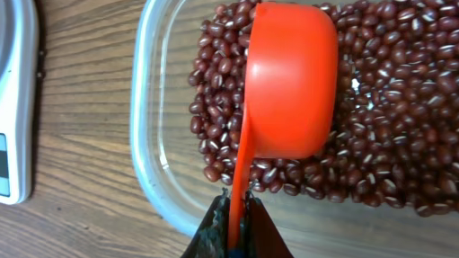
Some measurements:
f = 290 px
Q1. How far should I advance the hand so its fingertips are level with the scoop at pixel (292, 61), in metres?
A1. 0.020

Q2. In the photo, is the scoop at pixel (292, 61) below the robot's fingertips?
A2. Nope.

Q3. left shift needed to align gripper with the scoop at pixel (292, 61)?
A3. Nope.

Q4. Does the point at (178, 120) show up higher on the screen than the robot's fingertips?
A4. Yep.

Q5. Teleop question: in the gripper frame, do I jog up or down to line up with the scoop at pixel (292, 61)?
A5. up

